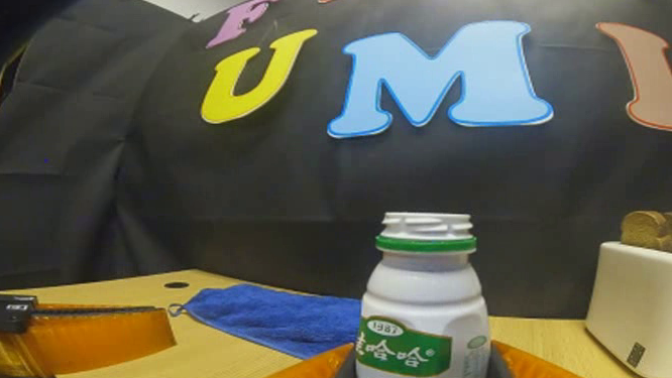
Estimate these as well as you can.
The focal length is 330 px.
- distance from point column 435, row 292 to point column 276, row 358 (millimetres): 275
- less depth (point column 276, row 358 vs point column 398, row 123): point column 276, row 358
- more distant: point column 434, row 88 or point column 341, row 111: point column 341, row 111
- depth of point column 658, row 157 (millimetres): 312
